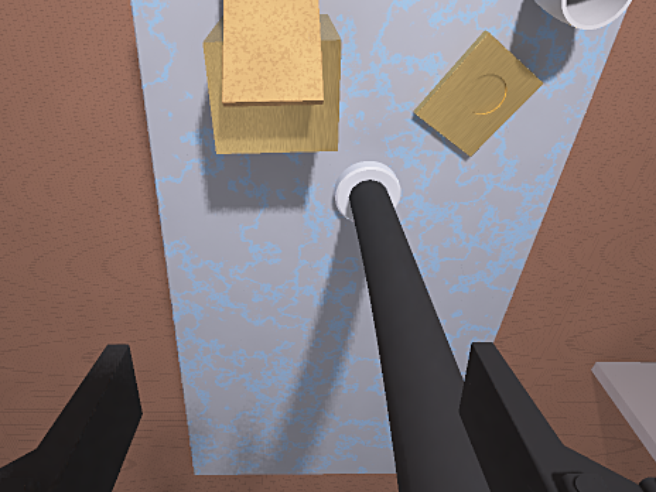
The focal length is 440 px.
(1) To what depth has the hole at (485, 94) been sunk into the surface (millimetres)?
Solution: 3
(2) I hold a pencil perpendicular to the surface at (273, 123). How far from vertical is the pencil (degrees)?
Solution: 0
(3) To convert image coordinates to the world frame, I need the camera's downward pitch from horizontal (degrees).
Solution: 53
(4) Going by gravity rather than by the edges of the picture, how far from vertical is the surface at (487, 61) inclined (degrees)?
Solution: 90
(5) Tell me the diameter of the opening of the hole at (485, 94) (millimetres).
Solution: 50
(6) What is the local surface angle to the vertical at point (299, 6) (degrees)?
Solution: 44
